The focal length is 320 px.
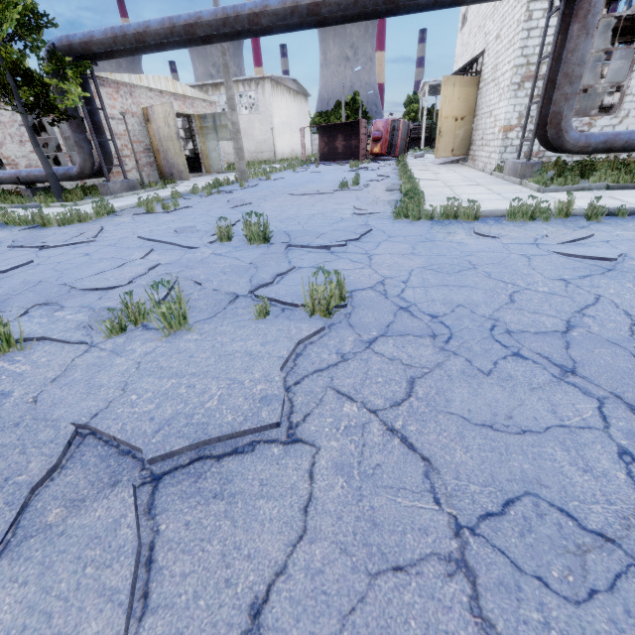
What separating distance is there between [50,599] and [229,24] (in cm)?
1345

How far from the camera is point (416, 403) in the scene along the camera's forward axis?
1894mm

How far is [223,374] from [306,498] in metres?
1.02

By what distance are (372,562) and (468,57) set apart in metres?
28.2

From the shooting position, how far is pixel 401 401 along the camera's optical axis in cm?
192

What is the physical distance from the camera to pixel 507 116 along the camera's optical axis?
12.8 metres

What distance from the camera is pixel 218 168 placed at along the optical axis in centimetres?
2408

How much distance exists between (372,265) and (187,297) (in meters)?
2.26

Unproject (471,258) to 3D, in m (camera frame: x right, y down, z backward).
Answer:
(1.99, -0.76, -4.10)

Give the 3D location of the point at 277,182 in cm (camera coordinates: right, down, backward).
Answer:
(-197, -665, -1559)

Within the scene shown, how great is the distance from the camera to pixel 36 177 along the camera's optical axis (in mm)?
13812

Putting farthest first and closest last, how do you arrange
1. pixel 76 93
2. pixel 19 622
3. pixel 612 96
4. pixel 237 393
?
1. pixel 612 96
2. pixel 76 93
3. pixel 237 393
4. pixel 19 622

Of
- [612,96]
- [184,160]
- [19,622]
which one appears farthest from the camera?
[612,96]

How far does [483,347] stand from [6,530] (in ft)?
9.29

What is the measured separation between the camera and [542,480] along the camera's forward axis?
143 cm

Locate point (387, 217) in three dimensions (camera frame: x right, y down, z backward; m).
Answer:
(1.46, -2.08, -6.63)

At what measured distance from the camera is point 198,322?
297 centimetres

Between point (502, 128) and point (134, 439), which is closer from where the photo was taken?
point (134, 439)

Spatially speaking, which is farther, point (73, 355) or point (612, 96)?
point (612, 96)

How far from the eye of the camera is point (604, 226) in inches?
199

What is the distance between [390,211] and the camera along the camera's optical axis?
709 centimetres

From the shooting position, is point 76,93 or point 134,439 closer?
point 134,439

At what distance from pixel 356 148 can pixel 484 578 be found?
103ft
